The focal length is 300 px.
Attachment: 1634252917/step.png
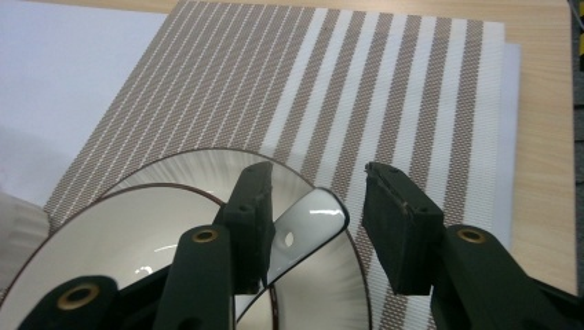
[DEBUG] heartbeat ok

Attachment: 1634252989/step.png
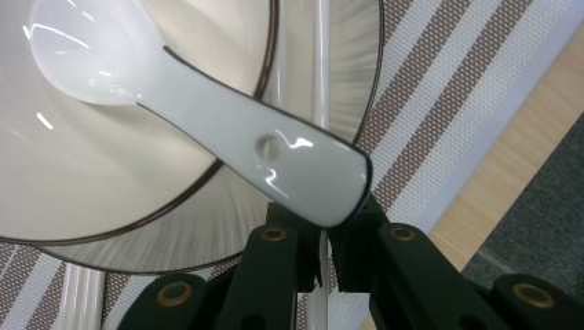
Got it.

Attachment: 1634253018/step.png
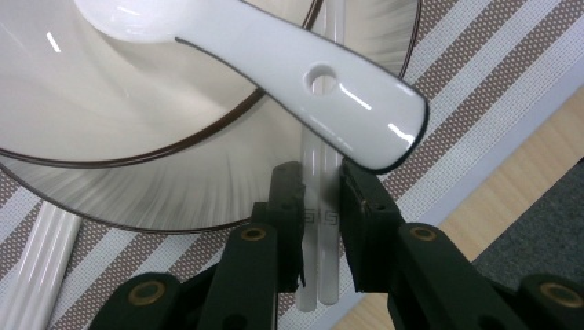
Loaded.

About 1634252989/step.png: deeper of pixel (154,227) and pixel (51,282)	pixel (51,282)
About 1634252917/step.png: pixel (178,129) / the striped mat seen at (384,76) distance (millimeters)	165
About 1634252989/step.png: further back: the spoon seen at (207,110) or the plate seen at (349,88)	plate
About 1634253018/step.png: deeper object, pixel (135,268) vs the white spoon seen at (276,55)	pixel (135,268)
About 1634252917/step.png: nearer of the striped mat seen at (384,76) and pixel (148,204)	pixel (148,204)
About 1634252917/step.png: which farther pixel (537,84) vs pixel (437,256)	pixel (537,84)
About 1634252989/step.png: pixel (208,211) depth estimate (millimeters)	134
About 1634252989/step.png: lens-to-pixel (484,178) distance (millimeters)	162
